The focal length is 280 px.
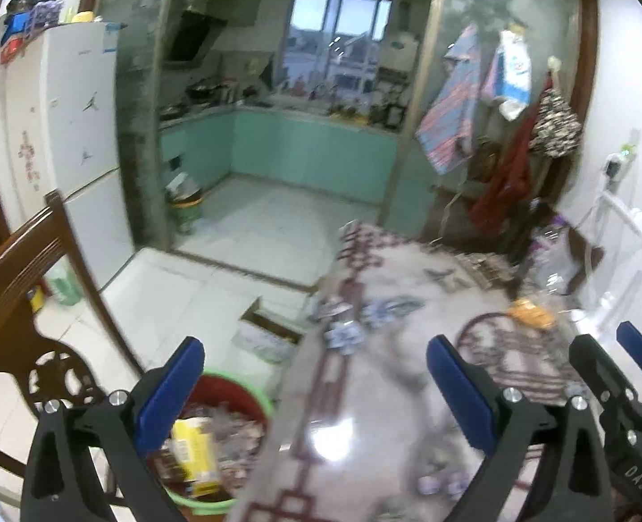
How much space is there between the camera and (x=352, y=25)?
211.2cm

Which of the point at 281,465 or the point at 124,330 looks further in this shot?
the point at 124,330

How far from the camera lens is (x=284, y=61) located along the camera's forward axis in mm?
2433

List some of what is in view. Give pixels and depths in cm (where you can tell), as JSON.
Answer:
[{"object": "yellow carton", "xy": [193, 453], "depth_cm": 33.7}, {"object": "carved wooden chair", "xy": [19, 301]}, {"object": "white fridge", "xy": [81, 127]}, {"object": "green-rimmed red trash basin", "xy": [224, 439], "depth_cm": 41.0}]

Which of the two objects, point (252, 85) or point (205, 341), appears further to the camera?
point (252, 85)

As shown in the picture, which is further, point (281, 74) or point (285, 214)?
point (281, 74)

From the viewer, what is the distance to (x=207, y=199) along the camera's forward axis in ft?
7.289

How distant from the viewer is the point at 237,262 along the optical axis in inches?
64.79

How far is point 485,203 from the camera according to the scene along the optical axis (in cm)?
98.0

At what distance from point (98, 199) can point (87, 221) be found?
13.2 centimetres

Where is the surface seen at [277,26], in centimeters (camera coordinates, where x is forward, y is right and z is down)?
(216.6, -46.5, -256.9)

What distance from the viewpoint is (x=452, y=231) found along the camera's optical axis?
3.773 ft

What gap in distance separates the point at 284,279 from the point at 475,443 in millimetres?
1566

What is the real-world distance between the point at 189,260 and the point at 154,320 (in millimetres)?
496

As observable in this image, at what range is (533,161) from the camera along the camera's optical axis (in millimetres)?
894

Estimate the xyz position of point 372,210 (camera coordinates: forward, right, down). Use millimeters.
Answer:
(2581, 496, -483)

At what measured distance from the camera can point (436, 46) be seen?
2.403 feet

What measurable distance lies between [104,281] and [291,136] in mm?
1991
